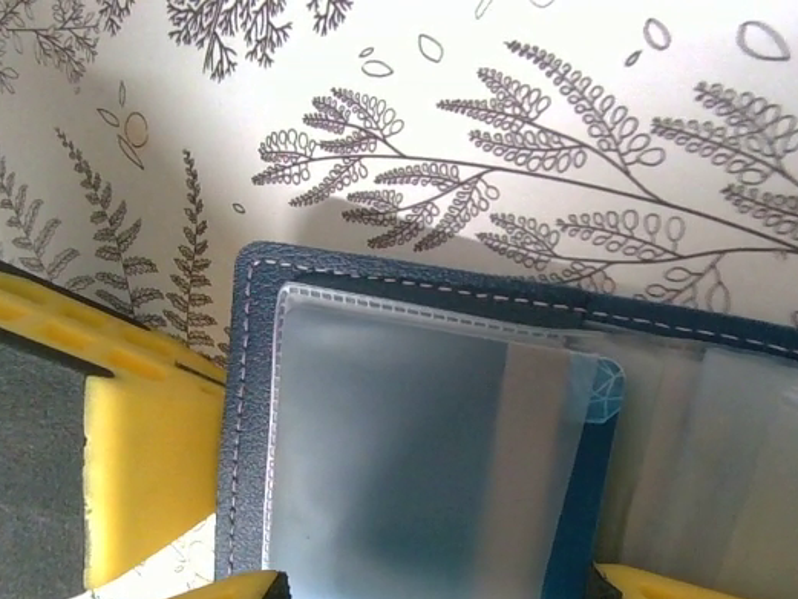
(1) Where would the card holder @ (247,383) land, bottom or top, once the image is given a quarter-turn clockwise?
Options: top | bottom
Solution: top
(2) Would the centre of the photo get closer to the card holder @ (247,383) if the card holder @ (247,383) were nudged slightly leftward?
Options: yes | no
Solution: no
